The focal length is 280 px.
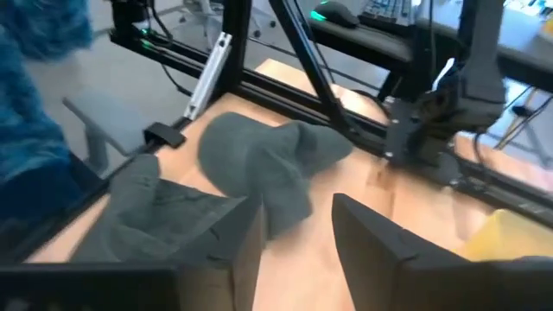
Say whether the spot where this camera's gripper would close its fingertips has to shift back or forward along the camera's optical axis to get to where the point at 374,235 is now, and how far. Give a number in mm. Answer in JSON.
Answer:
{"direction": "back", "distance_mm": 37}

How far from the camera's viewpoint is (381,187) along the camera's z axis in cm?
43.2

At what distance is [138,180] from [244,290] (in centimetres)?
26.4

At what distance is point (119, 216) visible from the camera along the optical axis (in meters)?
0.26

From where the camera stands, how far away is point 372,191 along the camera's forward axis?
42.4cm

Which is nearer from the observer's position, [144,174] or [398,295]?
[398,295]

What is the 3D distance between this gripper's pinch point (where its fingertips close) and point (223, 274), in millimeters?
62

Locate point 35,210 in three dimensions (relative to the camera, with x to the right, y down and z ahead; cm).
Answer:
(-25.0, 5.6, 29.0)

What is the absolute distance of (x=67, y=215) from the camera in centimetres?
31.0

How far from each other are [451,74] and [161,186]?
1.392ft

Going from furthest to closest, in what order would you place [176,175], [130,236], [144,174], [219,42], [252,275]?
1. [219,42]
2. [176,175]
3. [144,174]
4. [130,236]
5. [252,275]

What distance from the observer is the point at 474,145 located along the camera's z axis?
44.1cm

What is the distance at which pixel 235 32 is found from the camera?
1.516 ft

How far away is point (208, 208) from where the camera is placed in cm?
33.3

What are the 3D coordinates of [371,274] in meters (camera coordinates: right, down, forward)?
(0.026, 0.031, 0.073)

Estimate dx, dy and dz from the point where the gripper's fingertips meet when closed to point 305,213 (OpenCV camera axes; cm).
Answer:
(2.4, 4.6, 20.8)

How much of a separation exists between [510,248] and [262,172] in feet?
1.06

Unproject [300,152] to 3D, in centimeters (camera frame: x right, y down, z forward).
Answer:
(3.4, -0.6, 37.5)

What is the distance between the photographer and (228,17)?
1.476 ft

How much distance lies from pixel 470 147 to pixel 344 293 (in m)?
0.42

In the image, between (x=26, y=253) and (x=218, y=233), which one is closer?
(x=218, y=233)

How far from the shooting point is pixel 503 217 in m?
0.35

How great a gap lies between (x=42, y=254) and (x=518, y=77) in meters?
0.90

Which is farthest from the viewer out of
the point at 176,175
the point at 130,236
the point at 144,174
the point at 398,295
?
the point at 176,175

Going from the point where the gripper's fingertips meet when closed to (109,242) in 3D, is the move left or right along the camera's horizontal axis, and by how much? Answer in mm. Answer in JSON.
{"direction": "left", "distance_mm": 162}

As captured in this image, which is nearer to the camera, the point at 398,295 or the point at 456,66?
the point at 398,295

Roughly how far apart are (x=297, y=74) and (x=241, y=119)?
259 millimetres
